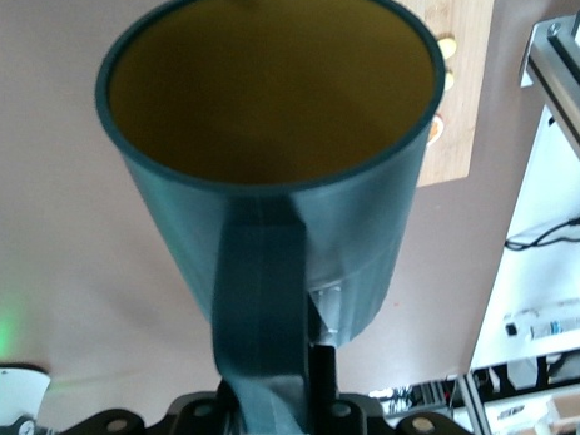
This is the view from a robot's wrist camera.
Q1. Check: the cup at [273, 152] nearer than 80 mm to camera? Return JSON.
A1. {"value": false}

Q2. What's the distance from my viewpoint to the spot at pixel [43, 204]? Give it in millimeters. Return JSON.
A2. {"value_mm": 597}

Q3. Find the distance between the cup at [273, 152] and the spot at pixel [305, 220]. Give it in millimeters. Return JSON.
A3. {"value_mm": 82}

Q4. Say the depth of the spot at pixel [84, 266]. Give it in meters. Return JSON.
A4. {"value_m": 0.72}

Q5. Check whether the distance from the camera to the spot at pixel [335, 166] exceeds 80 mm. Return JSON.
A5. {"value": true}

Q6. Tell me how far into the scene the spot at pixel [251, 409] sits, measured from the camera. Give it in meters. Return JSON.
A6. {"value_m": 0.11}

